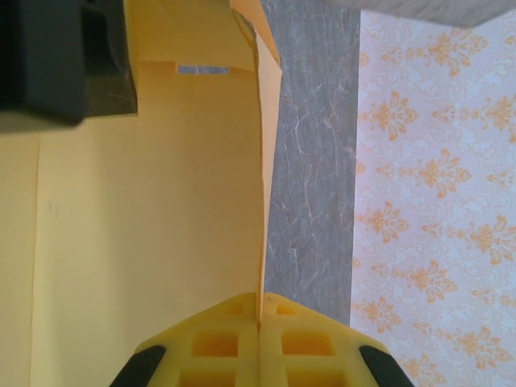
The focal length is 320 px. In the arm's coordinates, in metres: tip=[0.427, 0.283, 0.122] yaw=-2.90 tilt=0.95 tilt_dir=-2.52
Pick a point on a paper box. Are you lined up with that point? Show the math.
Paper box: at (154, 210)
Where the gripper would land, going straight down: (112, 249)
Gap right in the image ≈ 0.015 m
Gap up in the image ≈ 0.017 m
Image right, in the arm's axes = (cos(yaw), sin(yaw)) = (cos(-2.90), sin(-2.90)) = (-0.971, -0.239)
Image up, in the arm's axes = (-sin(yaw), cos(yaw)) = (0.239, -0.971)
Move = gap right × image right + gap up × image up = 0.015 × (-0.971, -0.239) + 0.017 × (0.239, -0.971) = (-0.011, -0.020) m
New position = tip + move = (0.427, 0.283) + (-0.011, -0.020) = (0.416, 0.263) m
Distance to move = √((-0.011)² + (-0.020)²) = 0.023 m
Lined up (within 0.02 m)? 0.023 ≥ 0.02, so no
